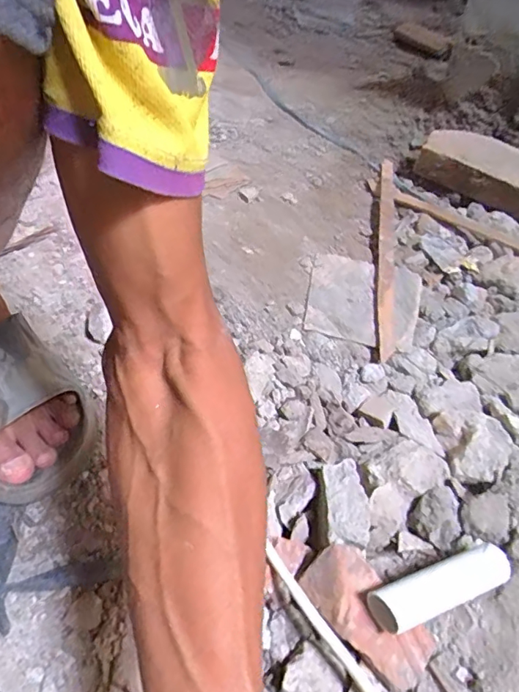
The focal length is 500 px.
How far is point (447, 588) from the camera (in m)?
0.38
